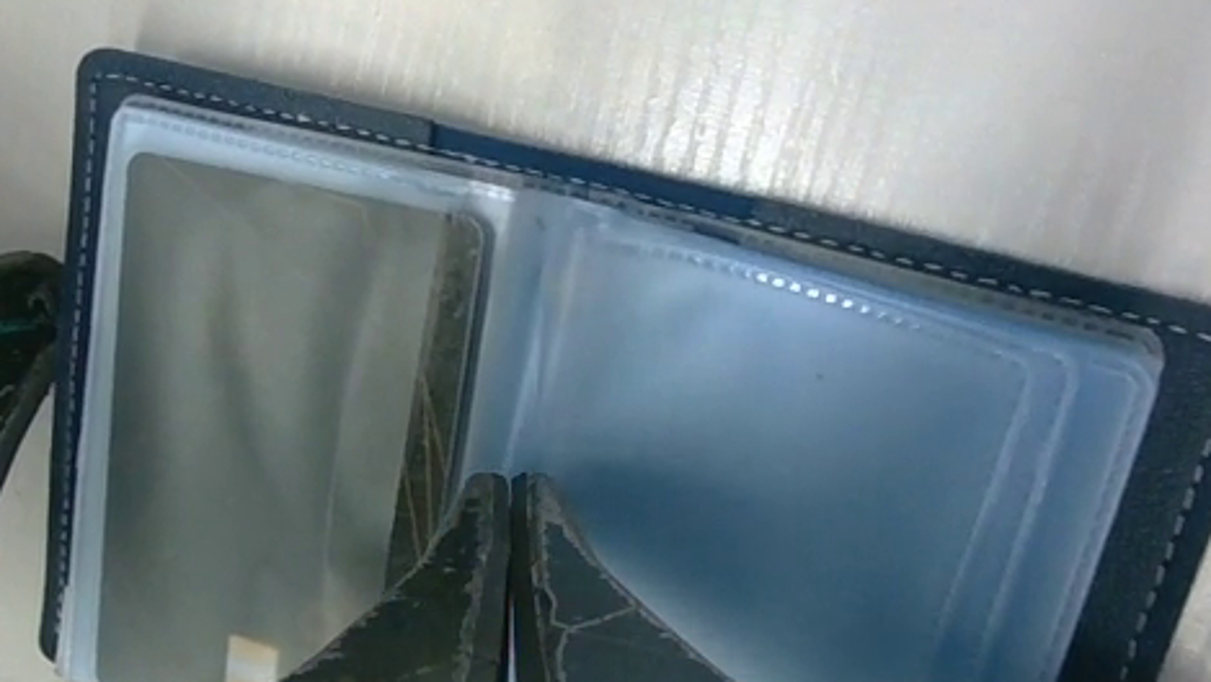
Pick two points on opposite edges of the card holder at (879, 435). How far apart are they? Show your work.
True size ≈ 15.4 cm
Opposite edges: (62, 359), (1180, 602)
Size in pixels = √((1180 - 62)² + (602 - 359)²) = 1144 px
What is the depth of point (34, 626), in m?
0.203
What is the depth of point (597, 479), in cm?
14.5
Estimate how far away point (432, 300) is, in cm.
14.9
